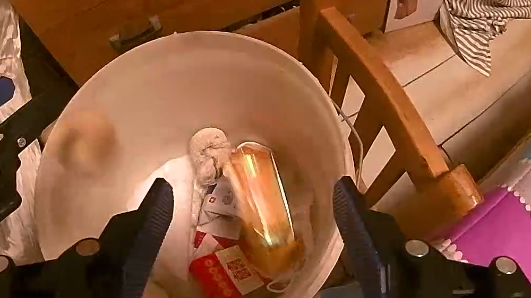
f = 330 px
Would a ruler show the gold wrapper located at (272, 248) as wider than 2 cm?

Yes.

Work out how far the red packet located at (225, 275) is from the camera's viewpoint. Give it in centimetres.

28.4 cm.

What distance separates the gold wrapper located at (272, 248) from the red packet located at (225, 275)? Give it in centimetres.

5.7 cm.

